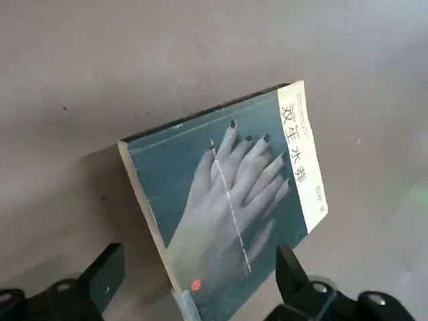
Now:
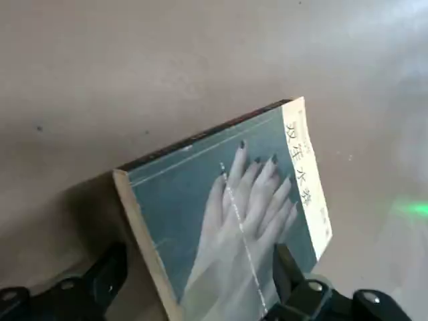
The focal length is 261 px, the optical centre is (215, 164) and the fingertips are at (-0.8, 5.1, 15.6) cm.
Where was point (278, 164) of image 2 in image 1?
[270, 143]
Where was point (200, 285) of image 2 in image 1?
[186, 236]
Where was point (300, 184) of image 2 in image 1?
[294, 163]
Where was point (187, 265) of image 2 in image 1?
[175, 219]
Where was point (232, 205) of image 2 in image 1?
[220, 175]
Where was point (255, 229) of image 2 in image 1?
[242, 197]
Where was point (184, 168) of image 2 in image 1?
[174, 142]
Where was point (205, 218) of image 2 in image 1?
[193, 184]
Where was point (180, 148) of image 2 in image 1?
[172, 126]
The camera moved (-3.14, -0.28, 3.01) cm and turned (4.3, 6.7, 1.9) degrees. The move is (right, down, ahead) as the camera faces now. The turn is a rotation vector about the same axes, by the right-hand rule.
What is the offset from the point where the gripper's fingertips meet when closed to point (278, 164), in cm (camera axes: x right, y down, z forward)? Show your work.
Same point in image 1: (270, 143)
Lens distortion: small
With the camera's turn undone = (270, 143) rotated by (-4.3, -6.7, -1.9) degrees = (238, 162)
Disparity in x = 238 − 278 = -40 px
Pixels from centre = 238 − 215 = 23 px
Depth = (focal length × move right − pixels from centre × move ahead) ÷ disparity = (261 × (-3.14) − 23 × 3.01) ÷ (-40) = (-819.54 − 69.23) ÷ (-40) = -888.77 ÷ (-40) = 22.2 cm
Right of the camera = (x − centre x) × depth ÷ focal length = (278 − 215) × 22.2 ÷ 261 = 5.4 cm
Down from the camera = (y − centre y) × depth ÷ focal length = (164 − 164) × 22.2 ÷ 261 = 0.0 cm
Offset = (right, down, depth) − fingertips = (5.4, 0.0, 22.2) − (-0.8, 5.1, 15.6) = (6.2, -5.1, 6.6) cm
If I closed now, would that point be between the fingertips? no
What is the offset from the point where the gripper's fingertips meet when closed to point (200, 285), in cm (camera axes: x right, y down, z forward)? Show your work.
Same point in image 1: (186, 236)
Lens distortion: small
With the camera's turn undone = (186, 236) rotated by (-4.3, -6.7, -1.9) degrees = (156, 261)
Disparity in x = 156 − 200 = -44 px
Pixels from centre = 156 − 215 = -59 px
Depth = (focal length × move right − pixels from centre × move ahead) ÷ disparity = (261 × (-3.14) − (-59) × 3.01) ÷ (-44) = (-819.54 − (-177.59)) ÷ (-44) = -641.95 ÷ (-44) = 14.6 cm
Right of the camera = (x − centre x) × depth ÷ focal length = (200 − 215) × 14.6 ÷ 261 = -0.8 cm
Down from the camera = (y − centre y) × depth ÷ focal length = (285 − 164) × 14.6 ÷ 261 = 6.8 cm
Offset = (right, down, depth) − fingertips = (-0.8, 6.8, 14.6) − (-0.8, 5.1, 15.6) = (0.0, 1.7, -1.0) cm
If I closed now, would that point be between the fingertips? maybe
